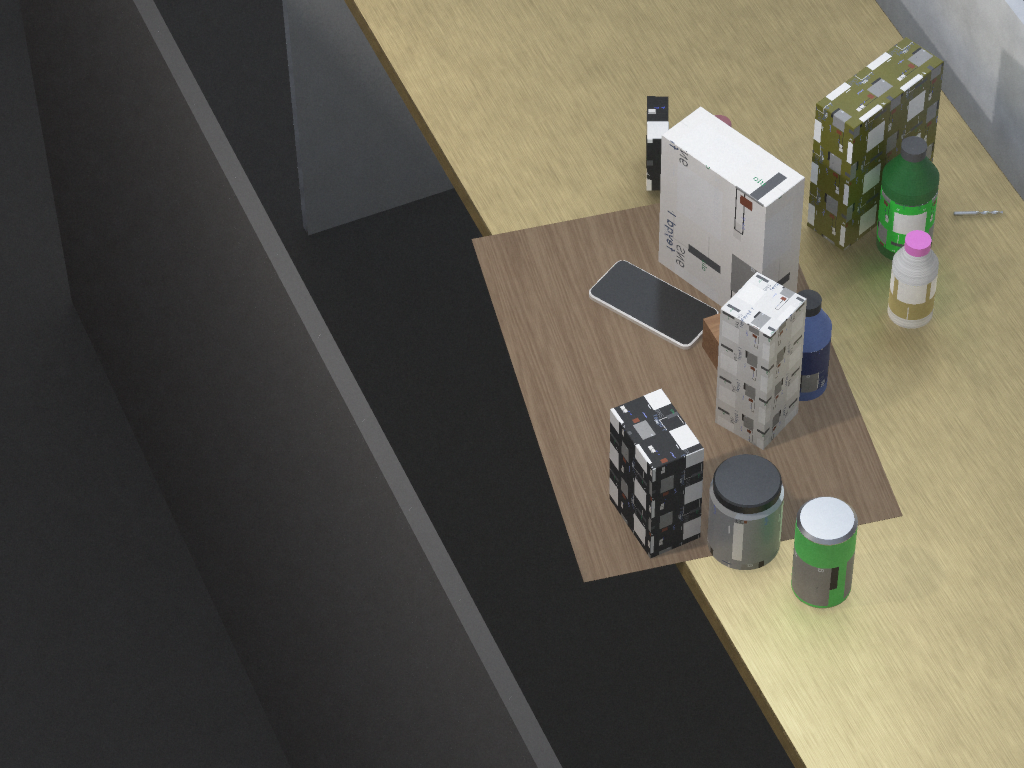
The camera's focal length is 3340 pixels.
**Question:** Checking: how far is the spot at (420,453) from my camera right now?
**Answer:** 15 feet

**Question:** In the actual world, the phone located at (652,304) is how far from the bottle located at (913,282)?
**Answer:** 1 foot

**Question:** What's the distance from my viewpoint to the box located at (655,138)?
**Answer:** 13 feet

